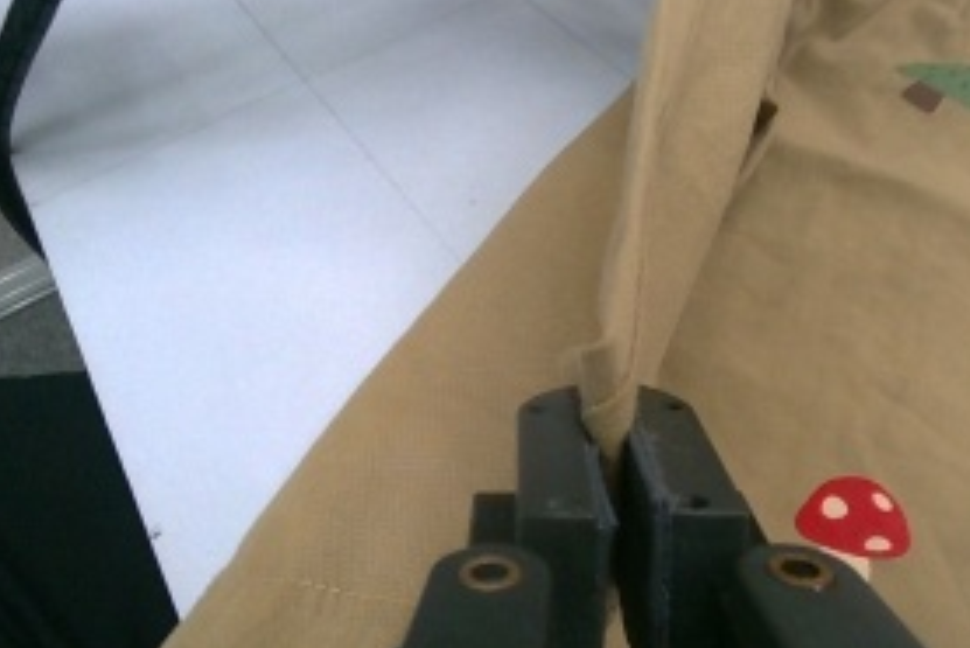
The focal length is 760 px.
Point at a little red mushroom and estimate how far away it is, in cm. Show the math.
Pixel: (856, 516)
Opposite edges: (796, 518), (905, 518)
Size in the image = 905 - 796 = 109 px
Actual size ~ 2.4 cm
Distance from the camera = focal length * actual size / size in the image = 760 * 2.4 / 109 = 16.7 cm
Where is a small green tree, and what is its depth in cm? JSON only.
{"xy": [950, 85], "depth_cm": 24.0}
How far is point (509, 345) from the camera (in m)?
0.21
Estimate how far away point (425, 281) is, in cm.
22.7
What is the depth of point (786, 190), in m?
0.22
